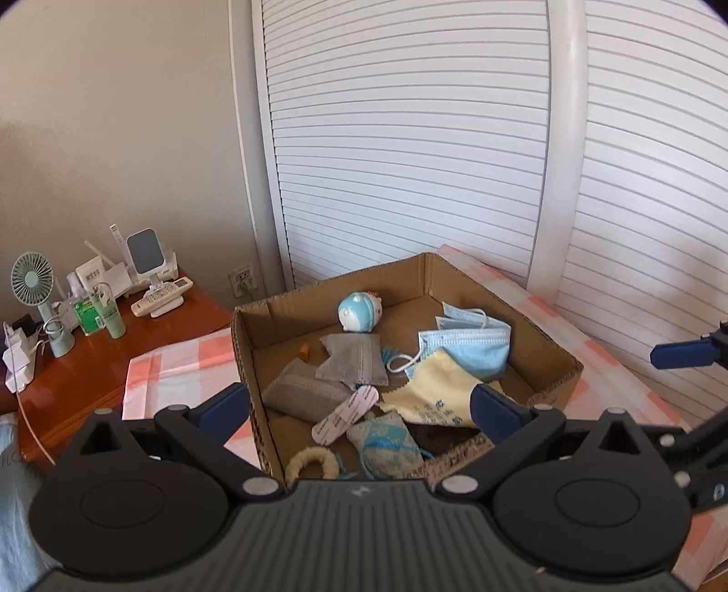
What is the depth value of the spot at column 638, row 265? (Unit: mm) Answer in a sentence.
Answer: Seen from the camera, the spot at column 638, row 265 lies at a depth of 336 millimeters.
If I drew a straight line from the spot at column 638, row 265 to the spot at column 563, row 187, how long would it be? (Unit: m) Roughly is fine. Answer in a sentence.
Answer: The estimated distance from the spot at column 563, row 187 to the spot at column 638, row 265 is 0.15 meters.
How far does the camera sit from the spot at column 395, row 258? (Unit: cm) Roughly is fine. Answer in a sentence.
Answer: The estimated depth of the spot at column 395, row 258 from the camera is 72 centimeters.
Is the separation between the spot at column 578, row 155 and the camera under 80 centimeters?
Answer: Yep
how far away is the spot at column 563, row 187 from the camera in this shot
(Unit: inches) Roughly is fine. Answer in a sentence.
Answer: In camera coordinates, the spot at column 563, row 187 has a depth of 15 inches.
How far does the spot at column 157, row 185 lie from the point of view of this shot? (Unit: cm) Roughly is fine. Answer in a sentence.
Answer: Measured from the camera, the spot at column 157, row 185 is 71 centimeters away.
